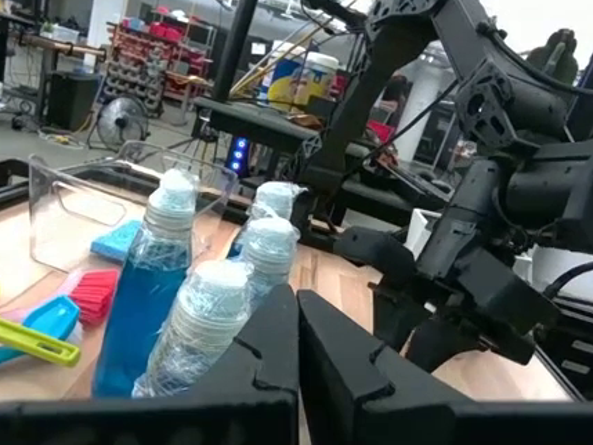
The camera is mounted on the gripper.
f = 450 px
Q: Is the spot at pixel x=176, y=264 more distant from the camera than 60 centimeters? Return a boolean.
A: false
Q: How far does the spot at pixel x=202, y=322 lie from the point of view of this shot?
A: 17.6 centimeters
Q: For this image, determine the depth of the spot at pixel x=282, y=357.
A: 7.0 centimeters
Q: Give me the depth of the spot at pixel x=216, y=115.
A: 108.8 centimeters
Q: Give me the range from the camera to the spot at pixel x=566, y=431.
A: 3.8 centimeters
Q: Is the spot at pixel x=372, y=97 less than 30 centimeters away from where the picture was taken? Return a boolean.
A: false
